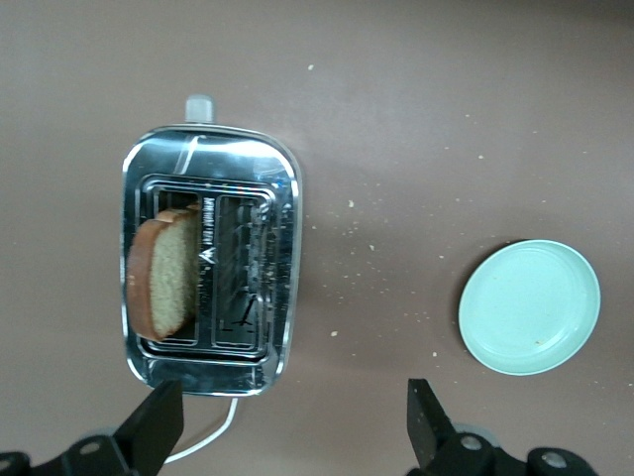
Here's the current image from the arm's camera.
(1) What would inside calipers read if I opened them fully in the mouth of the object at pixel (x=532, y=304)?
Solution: Approx. 183 millimeters
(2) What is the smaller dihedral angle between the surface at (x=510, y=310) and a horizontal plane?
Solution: Approx. 0°
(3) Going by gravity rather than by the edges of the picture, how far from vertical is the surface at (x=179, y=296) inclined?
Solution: Approx. 11°
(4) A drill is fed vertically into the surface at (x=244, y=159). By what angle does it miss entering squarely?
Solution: Approx. 2°
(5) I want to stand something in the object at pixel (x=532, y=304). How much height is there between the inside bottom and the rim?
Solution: Approx. 15 millimeters
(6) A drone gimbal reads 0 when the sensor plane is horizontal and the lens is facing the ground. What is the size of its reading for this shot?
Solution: Approx. 11°
